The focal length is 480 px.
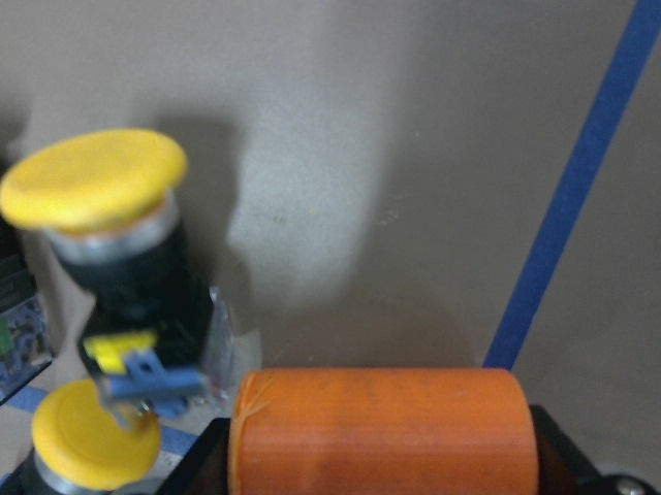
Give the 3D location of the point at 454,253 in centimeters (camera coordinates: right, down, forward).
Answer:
(3.9, 0.1, 15.4)

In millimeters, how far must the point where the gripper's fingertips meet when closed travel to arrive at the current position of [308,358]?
29

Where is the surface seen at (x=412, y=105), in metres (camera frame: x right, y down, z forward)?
(0.024, -0.043, 0.144)

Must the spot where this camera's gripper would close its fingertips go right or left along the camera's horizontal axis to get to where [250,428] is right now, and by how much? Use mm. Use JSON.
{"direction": "left", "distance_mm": 32}

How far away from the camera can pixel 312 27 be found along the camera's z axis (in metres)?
0.139

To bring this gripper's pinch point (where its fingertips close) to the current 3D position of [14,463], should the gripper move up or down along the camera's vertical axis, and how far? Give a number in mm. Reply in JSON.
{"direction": "down", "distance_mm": 23}

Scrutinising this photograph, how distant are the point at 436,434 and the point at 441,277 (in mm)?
59

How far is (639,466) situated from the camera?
0.564 ft

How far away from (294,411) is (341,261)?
0.183 feet

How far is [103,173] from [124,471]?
0.297ft

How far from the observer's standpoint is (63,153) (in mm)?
125

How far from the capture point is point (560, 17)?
137 mm

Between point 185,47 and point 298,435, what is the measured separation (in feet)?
0.369

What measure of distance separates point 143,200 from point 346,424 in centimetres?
7.1

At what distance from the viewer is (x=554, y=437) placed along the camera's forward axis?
111 millimetres

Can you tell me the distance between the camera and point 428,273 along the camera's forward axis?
0.512ft

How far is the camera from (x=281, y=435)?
0.363 ft

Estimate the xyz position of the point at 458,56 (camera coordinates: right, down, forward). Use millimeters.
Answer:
(37, -57, 140)

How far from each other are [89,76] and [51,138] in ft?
0.075

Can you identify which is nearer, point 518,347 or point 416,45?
point 416,45

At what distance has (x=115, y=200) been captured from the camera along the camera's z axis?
0.110 m

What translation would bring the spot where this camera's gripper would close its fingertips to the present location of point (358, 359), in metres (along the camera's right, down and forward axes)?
(-0.004, -0.020, 0.004)

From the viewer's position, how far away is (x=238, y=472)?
113 mm
